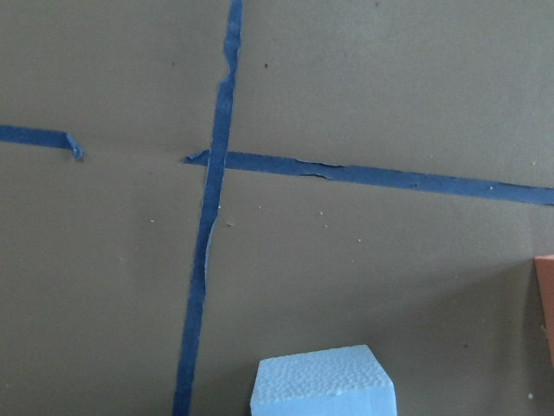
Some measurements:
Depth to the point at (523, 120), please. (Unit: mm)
Somewhere near 224 mm.
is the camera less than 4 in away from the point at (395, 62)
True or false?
False.
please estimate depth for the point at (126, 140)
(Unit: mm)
Close to 232 mm.
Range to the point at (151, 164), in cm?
The point at (151, 164) sits about 23.0 cm away.
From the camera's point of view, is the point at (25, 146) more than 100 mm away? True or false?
True.
